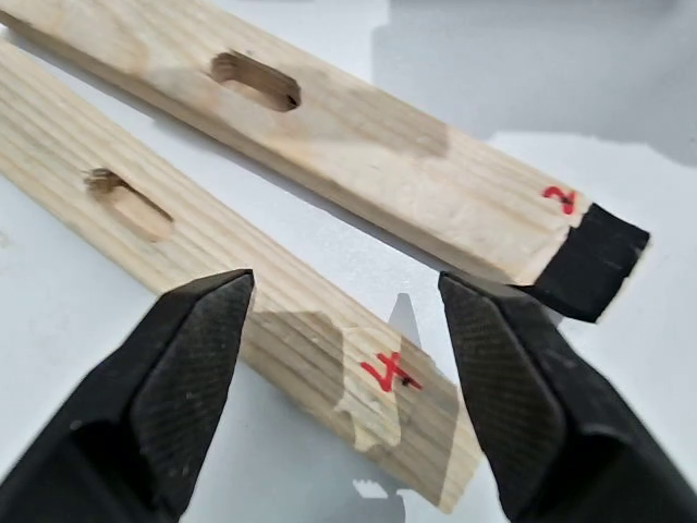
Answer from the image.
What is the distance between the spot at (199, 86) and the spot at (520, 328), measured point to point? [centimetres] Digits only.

13.2

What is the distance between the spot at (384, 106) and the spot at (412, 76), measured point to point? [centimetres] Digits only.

2.6

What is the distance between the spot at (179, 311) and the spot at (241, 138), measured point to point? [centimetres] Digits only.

8.0

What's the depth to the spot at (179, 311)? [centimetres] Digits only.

6.7

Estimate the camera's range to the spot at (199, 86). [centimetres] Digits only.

12.2

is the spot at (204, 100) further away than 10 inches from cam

nope

